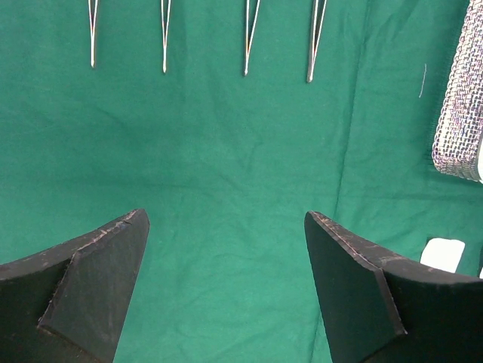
1. What's nearer the fingertips, the thin metal instrument at <315, 29> or the green cloth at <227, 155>?
A: the thin metal instrument
B: the green cloth
B
